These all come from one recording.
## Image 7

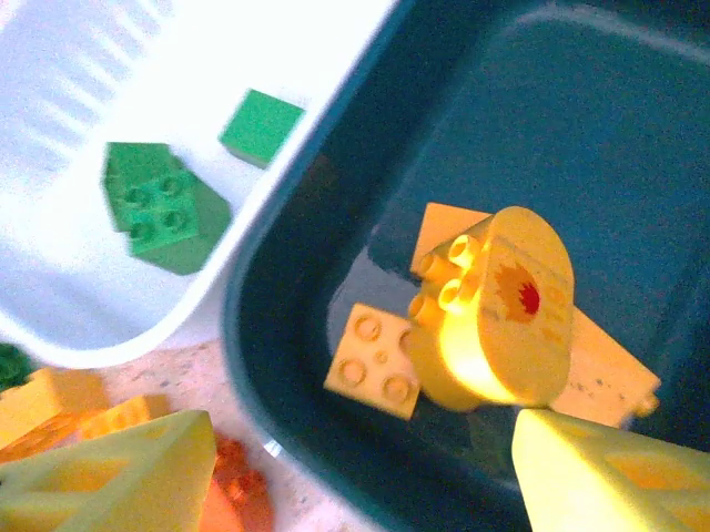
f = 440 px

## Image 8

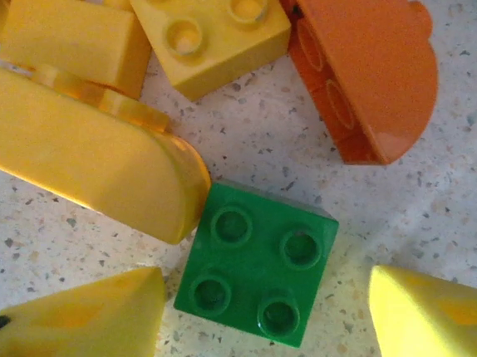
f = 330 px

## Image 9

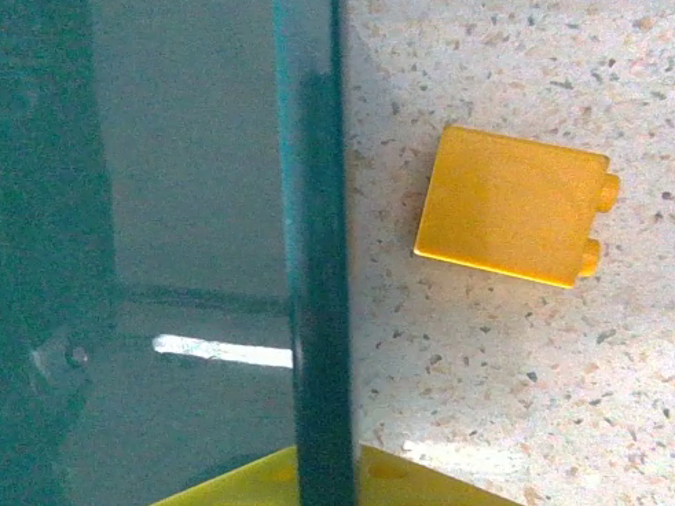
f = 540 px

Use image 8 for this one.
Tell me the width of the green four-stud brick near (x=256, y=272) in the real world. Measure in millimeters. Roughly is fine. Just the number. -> 31
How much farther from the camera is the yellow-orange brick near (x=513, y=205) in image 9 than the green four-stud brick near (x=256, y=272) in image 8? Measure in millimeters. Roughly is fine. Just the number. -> 52
